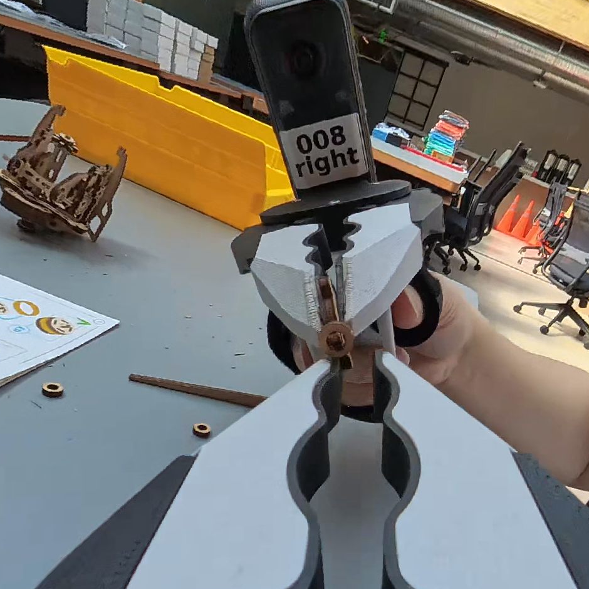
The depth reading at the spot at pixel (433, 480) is 82mm.
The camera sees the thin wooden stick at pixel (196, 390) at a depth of 295mm.
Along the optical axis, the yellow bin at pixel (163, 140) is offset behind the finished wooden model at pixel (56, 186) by 233mm.
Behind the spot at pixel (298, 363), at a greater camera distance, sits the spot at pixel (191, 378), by 61mm.
